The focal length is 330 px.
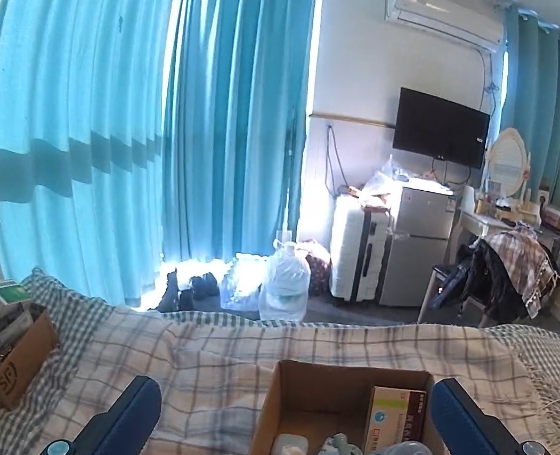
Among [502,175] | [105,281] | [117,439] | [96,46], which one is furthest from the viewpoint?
[502,175]

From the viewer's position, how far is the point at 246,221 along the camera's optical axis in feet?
7.756

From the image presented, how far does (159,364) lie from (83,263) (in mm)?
829

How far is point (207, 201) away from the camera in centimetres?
232.2

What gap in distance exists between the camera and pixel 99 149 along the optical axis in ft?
4.148

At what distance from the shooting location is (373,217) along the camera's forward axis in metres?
1.849

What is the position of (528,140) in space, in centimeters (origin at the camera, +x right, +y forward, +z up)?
(191.3, 198.1, 78.8)

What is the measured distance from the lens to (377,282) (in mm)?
1996

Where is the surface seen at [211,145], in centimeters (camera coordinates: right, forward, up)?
(-47.5, 221.2, 58.3)

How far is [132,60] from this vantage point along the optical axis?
1.389m

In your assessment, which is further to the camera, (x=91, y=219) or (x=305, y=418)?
(x=91, y=219)

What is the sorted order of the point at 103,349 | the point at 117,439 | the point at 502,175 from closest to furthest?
the point at 117,439 → the point at 103,349 → the point at 502,175

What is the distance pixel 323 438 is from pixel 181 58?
229.9 centimetres

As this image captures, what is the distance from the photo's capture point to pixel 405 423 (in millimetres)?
354

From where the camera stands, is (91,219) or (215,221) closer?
(91,219)

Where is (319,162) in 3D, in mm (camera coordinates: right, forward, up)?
(264, 2221, 449)

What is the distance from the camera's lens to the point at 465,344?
1.789 feet

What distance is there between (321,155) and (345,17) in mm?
1045

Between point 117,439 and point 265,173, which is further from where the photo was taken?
point 265,173

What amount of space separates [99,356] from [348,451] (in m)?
0.464

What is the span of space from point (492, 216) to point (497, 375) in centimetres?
188.4

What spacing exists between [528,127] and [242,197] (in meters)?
2.301

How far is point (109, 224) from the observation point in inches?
54.94
